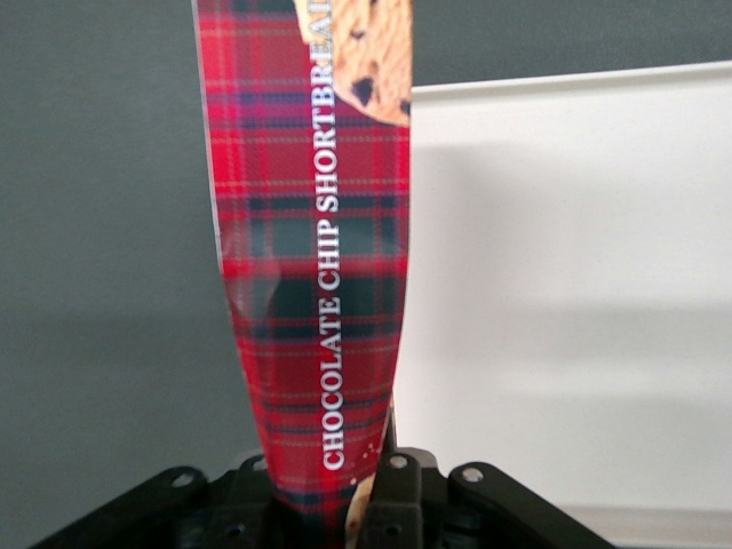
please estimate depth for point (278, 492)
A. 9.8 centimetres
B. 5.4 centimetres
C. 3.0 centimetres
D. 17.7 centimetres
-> A
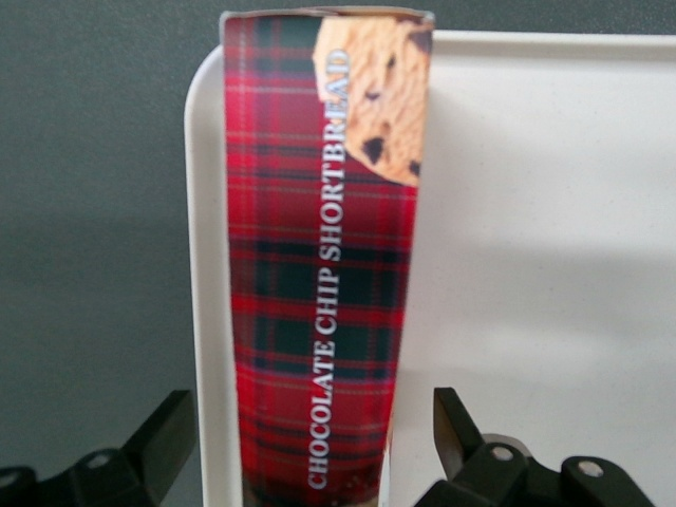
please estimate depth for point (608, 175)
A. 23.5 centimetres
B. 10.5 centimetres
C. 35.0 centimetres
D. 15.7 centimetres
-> D
